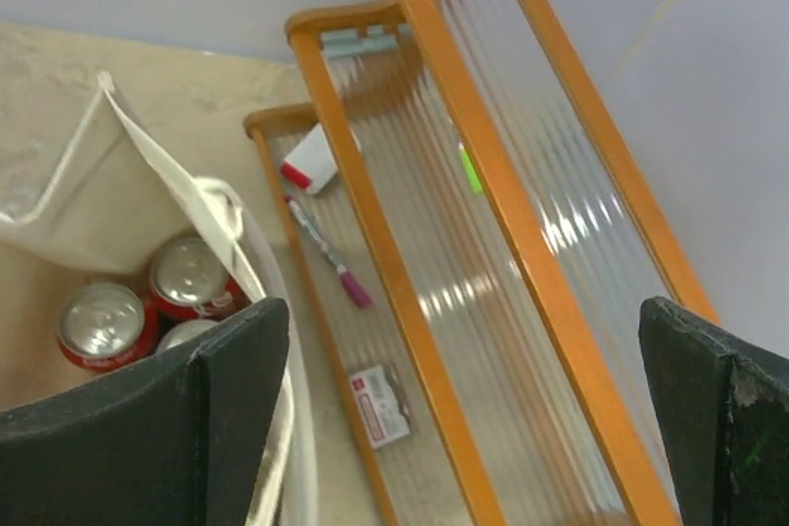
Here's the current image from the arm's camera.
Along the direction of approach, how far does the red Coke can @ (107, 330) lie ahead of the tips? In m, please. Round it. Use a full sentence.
The approach depth from the fingertips to the red Coke can @ (107, 330) is about 0.13 meters.
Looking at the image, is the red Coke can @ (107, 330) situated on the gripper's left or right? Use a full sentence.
The red Coke can @ (107, 330) is positioned to the gripper's left.
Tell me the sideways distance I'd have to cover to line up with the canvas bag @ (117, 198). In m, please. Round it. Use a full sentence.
The arm's lateral step to align the jaws with the canvas bag is 0.19 meters to the left.
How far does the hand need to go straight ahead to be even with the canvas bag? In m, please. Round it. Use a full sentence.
The forward offset of the canvas bag from the gripper's fingertips along the approach axis is 0.14 meters.
